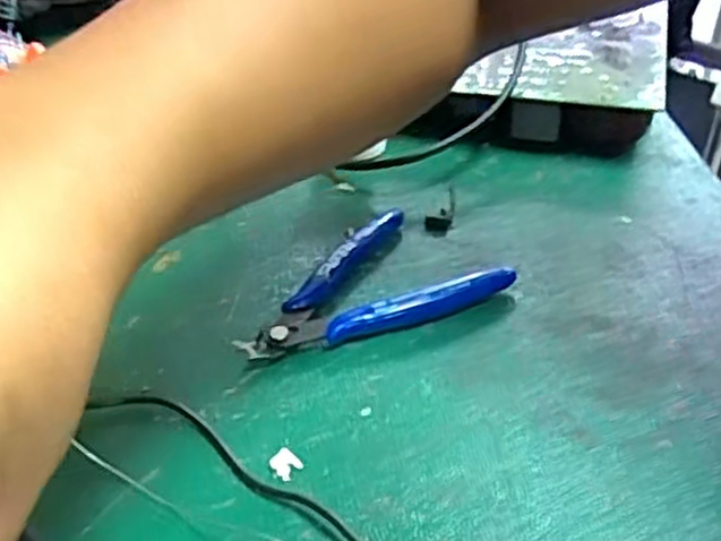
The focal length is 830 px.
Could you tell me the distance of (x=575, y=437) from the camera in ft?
1.001

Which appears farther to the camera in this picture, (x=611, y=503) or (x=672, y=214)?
(x=672, y=214)

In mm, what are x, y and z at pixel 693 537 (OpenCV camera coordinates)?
(109, 87, 268)

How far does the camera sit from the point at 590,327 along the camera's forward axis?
1.176 ft

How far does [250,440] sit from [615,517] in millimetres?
131

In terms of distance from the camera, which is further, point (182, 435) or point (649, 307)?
point (649, 307)

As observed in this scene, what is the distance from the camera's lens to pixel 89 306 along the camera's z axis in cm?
16.3

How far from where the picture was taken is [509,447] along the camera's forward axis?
0.988 ft

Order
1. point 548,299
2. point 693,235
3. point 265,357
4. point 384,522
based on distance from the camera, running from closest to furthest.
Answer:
1. point 384,522
2. point 265,357
3. point 548,299
4. point 693,235

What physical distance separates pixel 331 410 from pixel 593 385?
105 mm

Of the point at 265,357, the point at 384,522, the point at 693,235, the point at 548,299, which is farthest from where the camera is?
the point at 693,235

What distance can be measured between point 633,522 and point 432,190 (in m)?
0.226

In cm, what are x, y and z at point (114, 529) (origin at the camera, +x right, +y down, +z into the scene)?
(-8.2, 8.6, 27.4)

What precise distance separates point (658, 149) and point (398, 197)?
16.1 centimetres

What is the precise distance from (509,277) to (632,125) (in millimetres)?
162

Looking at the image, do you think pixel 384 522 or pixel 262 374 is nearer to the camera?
pixel 384 522

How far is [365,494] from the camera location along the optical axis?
28.4 centimetres

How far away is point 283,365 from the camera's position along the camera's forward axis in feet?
1.110

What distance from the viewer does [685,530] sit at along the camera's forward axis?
0.887 ft

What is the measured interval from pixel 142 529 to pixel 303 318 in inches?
4.54

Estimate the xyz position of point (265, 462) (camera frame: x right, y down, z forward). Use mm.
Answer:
(-34, 69, 295)

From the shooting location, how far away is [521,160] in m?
0.479

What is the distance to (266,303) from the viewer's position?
1.235 ft
